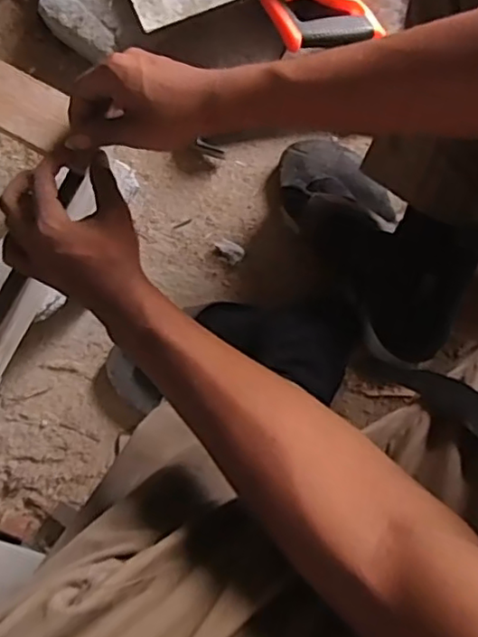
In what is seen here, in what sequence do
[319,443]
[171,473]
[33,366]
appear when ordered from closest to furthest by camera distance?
[319,443], [171,473], [33,366]

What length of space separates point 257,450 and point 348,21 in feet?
1.802

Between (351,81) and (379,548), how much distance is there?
0.829ft

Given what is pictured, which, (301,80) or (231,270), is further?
(231,270)

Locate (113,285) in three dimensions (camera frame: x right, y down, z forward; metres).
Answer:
(-0.092, -0.026, 0.435)

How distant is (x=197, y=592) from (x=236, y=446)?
0.079 meters

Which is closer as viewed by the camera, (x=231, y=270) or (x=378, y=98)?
(x=378, y=98)

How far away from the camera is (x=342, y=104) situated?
0.376 m

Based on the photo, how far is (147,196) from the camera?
0.711 meters

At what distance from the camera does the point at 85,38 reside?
0.652 m

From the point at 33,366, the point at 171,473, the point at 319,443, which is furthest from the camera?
the point at 33,366

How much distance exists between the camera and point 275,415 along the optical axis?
0.366 metres

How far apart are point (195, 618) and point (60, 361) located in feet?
1.313

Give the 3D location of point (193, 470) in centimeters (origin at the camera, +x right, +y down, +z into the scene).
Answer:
(-3.5, 10.4, 46.0)

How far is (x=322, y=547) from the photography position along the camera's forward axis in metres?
0.322

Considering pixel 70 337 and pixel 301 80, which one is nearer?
pixel 301 80

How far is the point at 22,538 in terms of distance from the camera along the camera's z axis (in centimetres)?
67.8

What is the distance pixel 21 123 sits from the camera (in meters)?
0.468

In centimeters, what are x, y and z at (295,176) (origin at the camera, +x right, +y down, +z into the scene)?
(6.7, -17.0, 70.9)

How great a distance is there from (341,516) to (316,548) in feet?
0.062

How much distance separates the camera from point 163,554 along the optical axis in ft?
1.234

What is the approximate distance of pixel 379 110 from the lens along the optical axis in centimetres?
37.6

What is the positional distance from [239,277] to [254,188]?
0.365 ft
